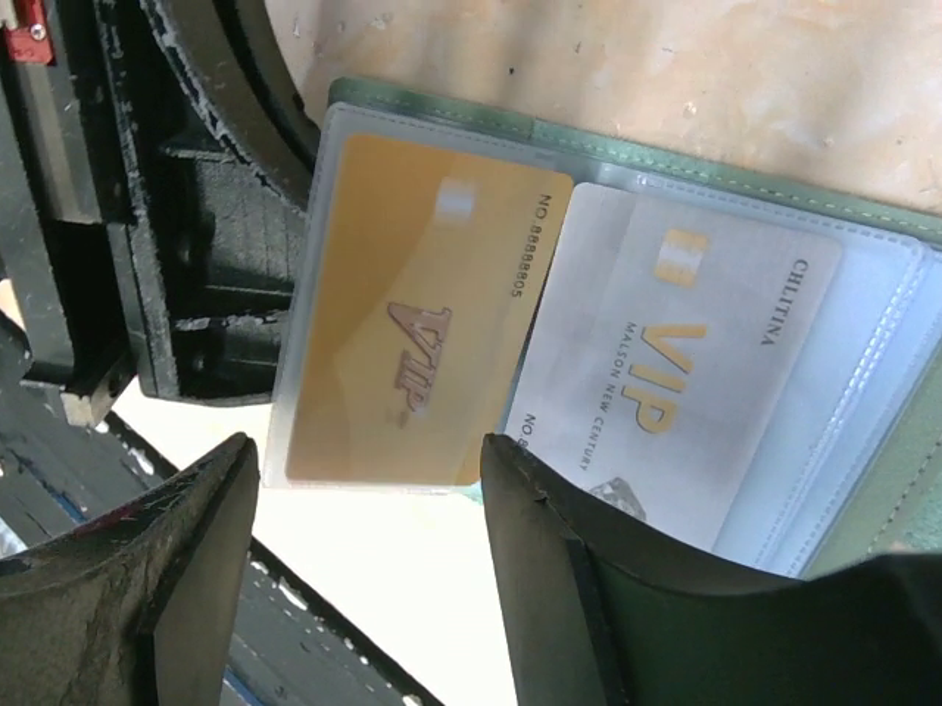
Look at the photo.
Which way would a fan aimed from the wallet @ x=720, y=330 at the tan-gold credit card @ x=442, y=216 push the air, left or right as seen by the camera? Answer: Left
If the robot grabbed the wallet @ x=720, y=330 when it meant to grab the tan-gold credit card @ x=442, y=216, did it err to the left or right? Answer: Right
